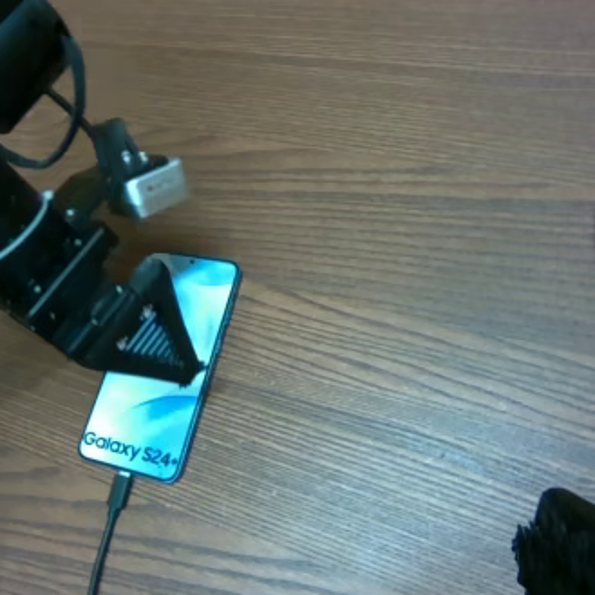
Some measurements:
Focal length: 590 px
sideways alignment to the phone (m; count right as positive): -0.073
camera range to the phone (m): 0.394
